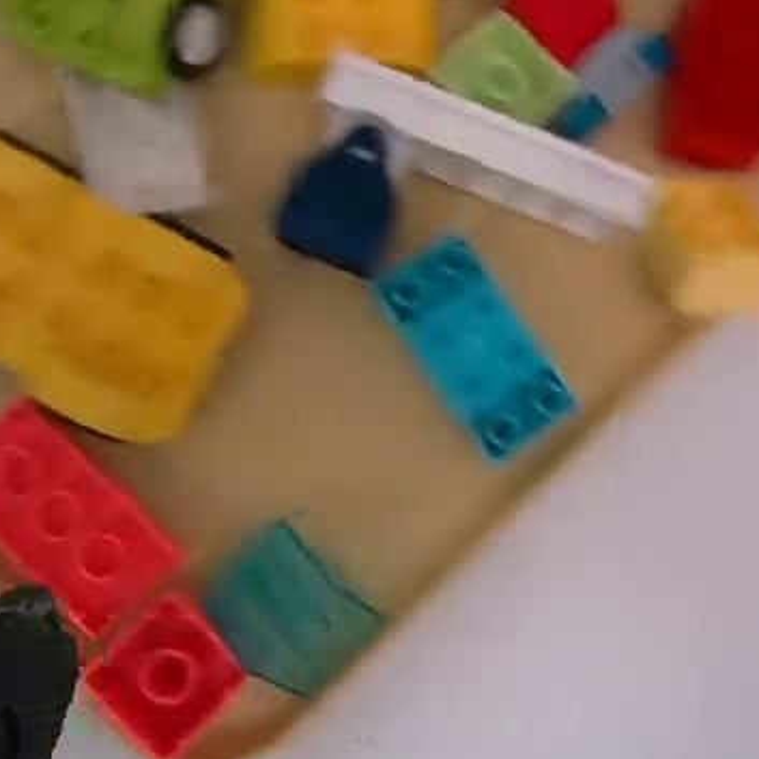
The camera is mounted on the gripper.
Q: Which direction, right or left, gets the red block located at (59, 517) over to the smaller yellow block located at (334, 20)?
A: right
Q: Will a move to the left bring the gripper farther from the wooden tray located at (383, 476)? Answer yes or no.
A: no
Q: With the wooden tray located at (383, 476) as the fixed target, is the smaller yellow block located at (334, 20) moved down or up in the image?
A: down
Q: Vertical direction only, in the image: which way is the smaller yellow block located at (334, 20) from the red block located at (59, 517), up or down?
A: up
